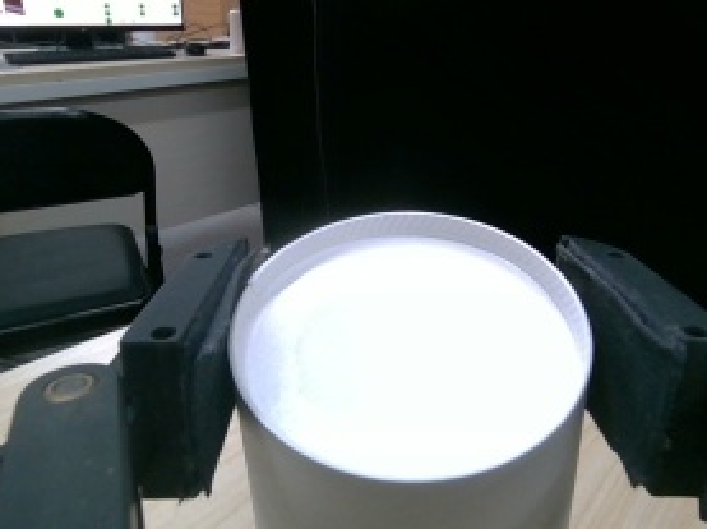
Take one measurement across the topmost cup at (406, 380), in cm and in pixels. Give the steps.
Actual size ≈ 5.0 cm
Endpoints: (236, 380), (585, 380)
Apparent size = 585 − 236 = 349 px
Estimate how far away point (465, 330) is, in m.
0.089
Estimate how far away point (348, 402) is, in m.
0.080
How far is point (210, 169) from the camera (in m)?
1.721
